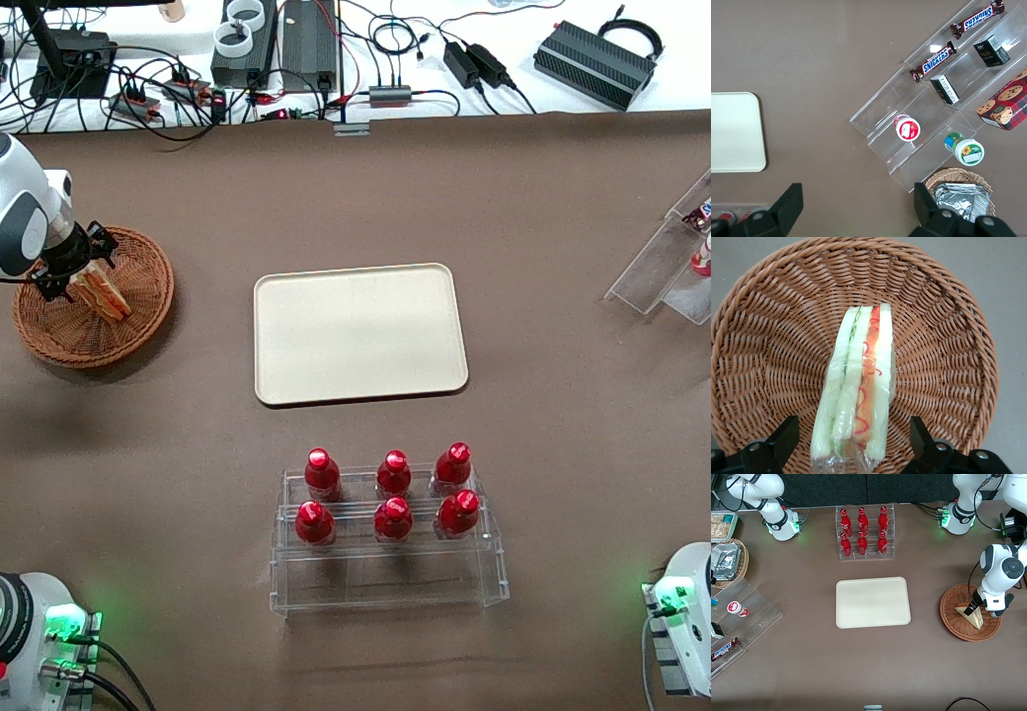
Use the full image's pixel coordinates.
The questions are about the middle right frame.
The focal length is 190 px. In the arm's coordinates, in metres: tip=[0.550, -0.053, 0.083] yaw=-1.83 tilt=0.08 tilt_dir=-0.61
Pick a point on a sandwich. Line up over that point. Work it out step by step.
Sandwich: pixel (859, 390)
Spot straight below the gripper: (856, 419)
Gap right in the picture ≈ 0.004 m
Gap up in the picture ≈ 0.031 m
Picture right, in the arm's axes = (cos(yaw), sin(yaw)) = (cos(-1.83), sin(-1.83)) = (-0.256, -0.967)
Picture up, in the arm's axes = (-sin(yaw), cos(yaw)) = (0.967, -0.256)
Move = gap right × picture right + gap up × picture up = 0.004 × (-0.256, -0.967) + 0.031 × (0.967, -0.256) = (0.029, -0.012) m
New position = tip + move = (0.550, -0.053) + (0.029, -0.012) = (0.579, -0.065) m
Distance to move = √(0.029² + (-0.012)²) = 0.031 m
Lined up before moving (within 0.02 m)? 0.031 ≥ 0.02, so no
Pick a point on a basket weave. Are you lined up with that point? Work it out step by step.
Basket weave: pixel (770, 345)
Spot straight below the gripper: (856, 419)
Gap right in the picture ≈ -0.102 m
Gap up in the picture ≈ 0.062 m
Picture right, in the arm's axes = (cos(yaw), sin(yaw)) = (cos(-1.83), sin(-1.83)) = (-0.256, -0.967)
Picture up, in the arm's axes = (-sin(yaw), cos(yaw)) = (0.967, -0.256)
Move = gap right × picture right + gap up × picture up = -0.102 × (-0.256, -0.967) + 0.062 × (0.967, -0.256) = (0.086, 0.083) m
New position = tip + move = (0.550, -0.053) + (0.086, 0.083) = (0.636, 0.030) m
Distance to move = √(0.086² + 0.083²) = 0.120 m
Lined up (within 0.02 m)? 0.120 ≥ 0.02, so no
